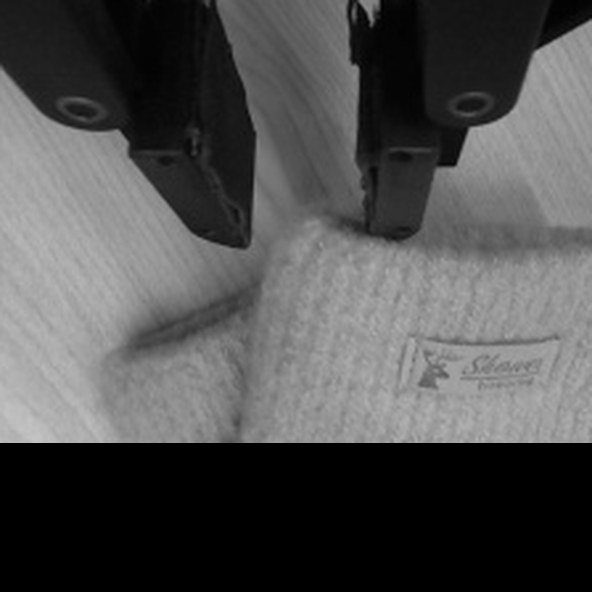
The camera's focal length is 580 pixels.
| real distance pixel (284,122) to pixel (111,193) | 4.1 cm. |
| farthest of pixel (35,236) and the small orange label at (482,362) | Pixel (35,236). |
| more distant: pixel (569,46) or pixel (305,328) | Pixel (569,46). |
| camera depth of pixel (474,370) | 10.5 cm. |
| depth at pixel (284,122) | 13.0 cm. |
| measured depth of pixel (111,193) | 13.1 cm. |
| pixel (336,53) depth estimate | 12.9 cm. |
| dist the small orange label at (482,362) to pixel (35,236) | 9.8 cm. |
